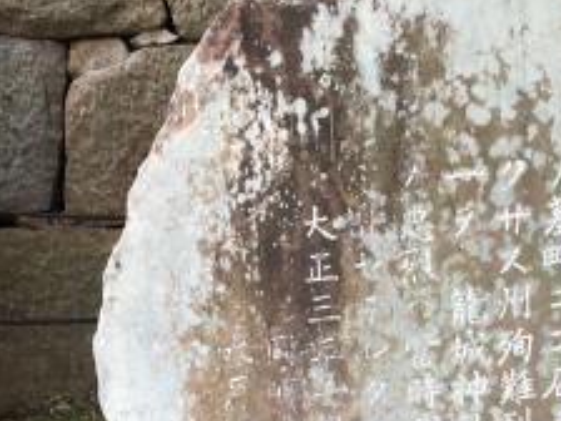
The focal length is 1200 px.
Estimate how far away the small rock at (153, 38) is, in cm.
469.1
